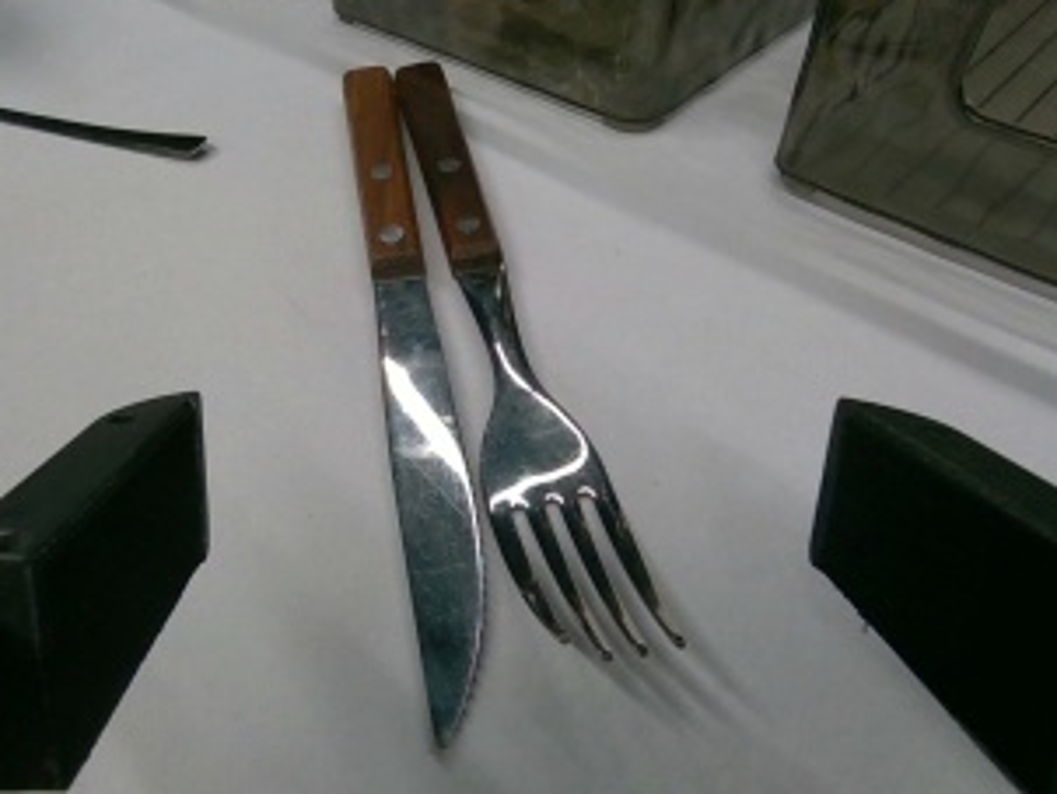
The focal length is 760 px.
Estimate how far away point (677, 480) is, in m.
0.144
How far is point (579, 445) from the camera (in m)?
0.150
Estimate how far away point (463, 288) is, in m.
0.181
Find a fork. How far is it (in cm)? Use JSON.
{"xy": [544, 477], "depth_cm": 14.7}
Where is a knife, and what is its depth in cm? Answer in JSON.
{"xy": [442, 557], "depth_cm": 13.7}
